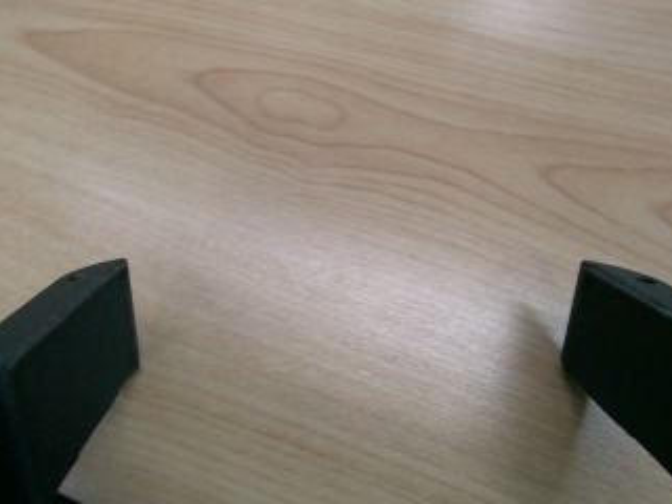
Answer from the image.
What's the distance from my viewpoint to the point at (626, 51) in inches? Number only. 5.6
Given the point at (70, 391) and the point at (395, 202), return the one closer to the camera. point at (70, 391)
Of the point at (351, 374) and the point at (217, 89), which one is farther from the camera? point at (217, 89)
